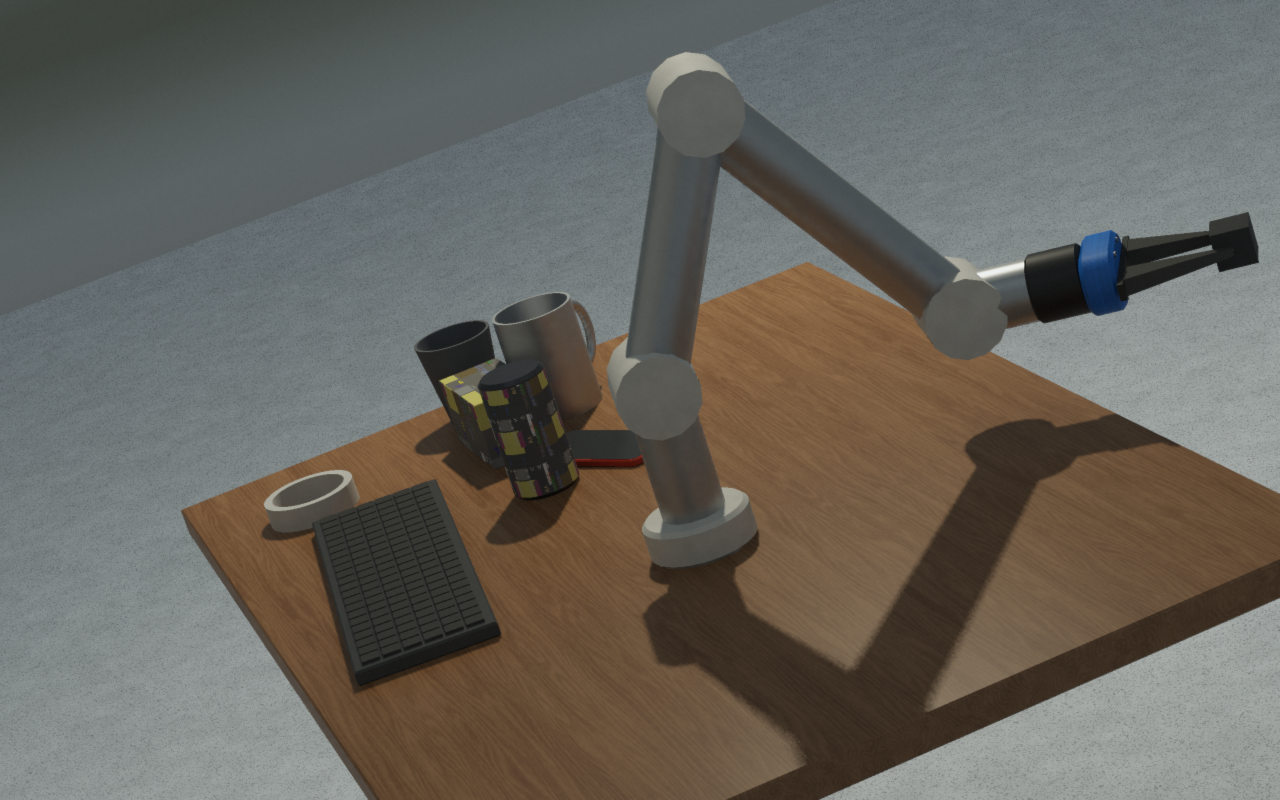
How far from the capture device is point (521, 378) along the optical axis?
295.2 centimetres

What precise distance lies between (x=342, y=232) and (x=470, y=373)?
13.436 ft

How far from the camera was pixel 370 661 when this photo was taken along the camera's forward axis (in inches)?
105.76

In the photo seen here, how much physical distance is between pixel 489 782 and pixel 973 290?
65.6 cm

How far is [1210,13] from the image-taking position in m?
6.727

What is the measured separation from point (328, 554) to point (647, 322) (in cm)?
49.2

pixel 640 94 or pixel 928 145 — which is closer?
pixel 928 145

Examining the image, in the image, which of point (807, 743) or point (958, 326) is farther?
point (958, 326)

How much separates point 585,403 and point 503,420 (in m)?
0.243

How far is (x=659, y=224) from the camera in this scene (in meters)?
2.636

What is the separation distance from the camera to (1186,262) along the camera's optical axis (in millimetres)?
2701

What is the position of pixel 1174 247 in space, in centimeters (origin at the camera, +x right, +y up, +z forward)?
(47.0, 13.4, 275.1)

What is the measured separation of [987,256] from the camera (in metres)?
5.603

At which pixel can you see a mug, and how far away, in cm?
(554, 346), 316.8 cm

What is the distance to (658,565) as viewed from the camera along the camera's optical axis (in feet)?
8.976

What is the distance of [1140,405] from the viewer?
4694 mm

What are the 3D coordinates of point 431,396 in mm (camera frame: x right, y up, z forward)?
(-388, 7, 5826)

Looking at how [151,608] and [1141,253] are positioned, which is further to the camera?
[151,608]
